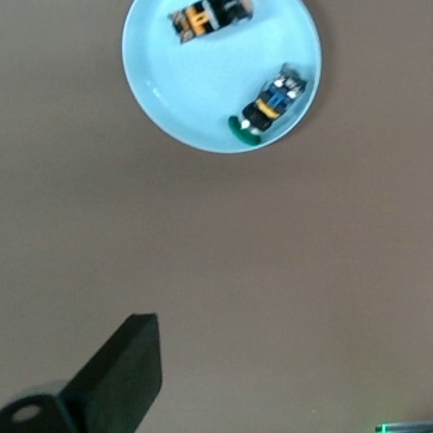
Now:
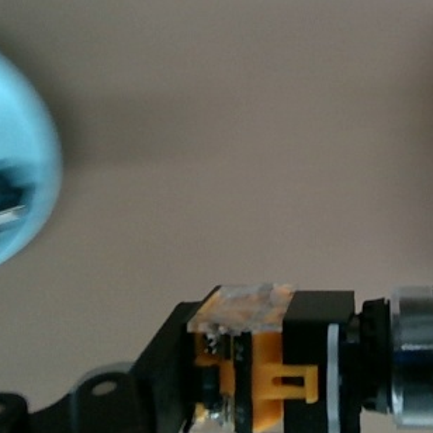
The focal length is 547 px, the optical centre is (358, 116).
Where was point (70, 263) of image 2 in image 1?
[328, 141]
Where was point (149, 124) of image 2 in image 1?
[379, 34]
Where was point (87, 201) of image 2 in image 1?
[339, 93]
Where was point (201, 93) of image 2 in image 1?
[414, 9]
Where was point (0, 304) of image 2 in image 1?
[284, 170]
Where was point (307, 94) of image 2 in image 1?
out of view
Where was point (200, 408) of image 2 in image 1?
moved
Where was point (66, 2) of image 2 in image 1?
out of view
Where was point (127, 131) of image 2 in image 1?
[365, 39]
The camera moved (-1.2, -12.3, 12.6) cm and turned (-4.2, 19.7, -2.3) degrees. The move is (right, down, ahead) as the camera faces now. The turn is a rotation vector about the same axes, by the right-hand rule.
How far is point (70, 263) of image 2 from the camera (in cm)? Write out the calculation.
Match in image 1: (328, 141)
Lens distortion: small
With the camera's turn undone = (328, 141) rotated by (4.2, -19.7, 2.3) degrees = (127, 96)
Shift in y = 96 - 263 = -167 px
Pixels from centre = 96 - 116 = -20 px
Depth = (focal length × move down - pixels from centre × move ahead) / shift = (547 × (-12.3) - (-20) × 12.6) / (-167) = (-6728.1 - (-252)) / (-167) = -6476.1 / (-167) = 38.8 cm
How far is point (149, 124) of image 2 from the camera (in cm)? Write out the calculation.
Match in image 1: (379, 34)
Lens distortion: small
With the camera's turn undone = (379, 34) rotated by (4.2, -19.7, 2.3) degrees = (189, -16)
Shift in y = -16 - 124 = -140 px
Pixels from centre = -16 - 116 = -132 px
Depth = (focal length × move down - pixels from centre × move ahead) / shift = (547 × (-12.3) - (-132) × 12.6) / (-140) = (-6728.1 - (-1663.2)) / (-140) = -5064.9 / (-140) = 36.2 cm
